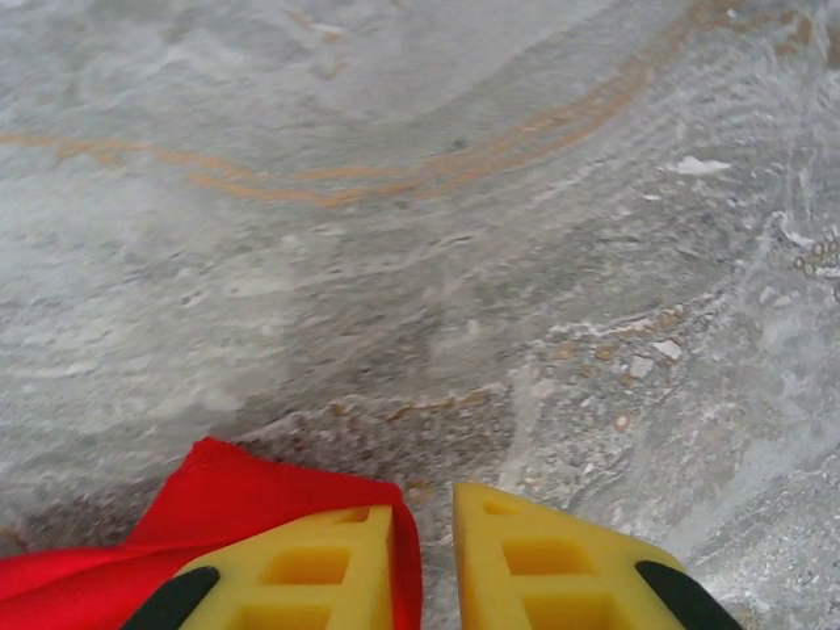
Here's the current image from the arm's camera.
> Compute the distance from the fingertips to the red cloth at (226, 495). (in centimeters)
3.6
